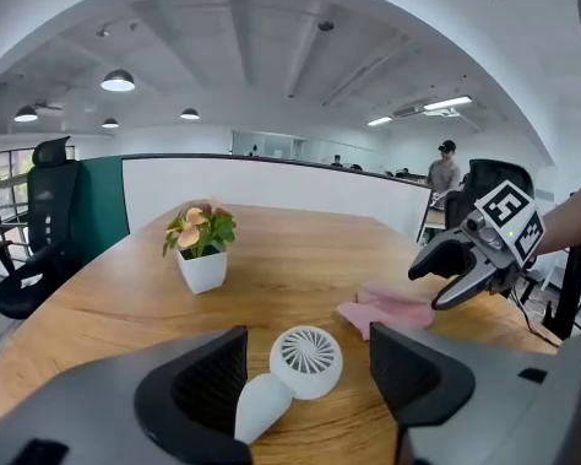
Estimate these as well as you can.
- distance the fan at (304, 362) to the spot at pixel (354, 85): 5.40 meters
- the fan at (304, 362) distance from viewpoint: 0.15 meters
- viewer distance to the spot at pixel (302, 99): 5.10 meters
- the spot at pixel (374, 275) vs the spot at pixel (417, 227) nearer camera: The spot at pixel (374, 275)
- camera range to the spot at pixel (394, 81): 3.14 meters
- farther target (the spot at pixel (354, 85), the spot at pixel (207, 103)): The spot at pixel (207, 103)
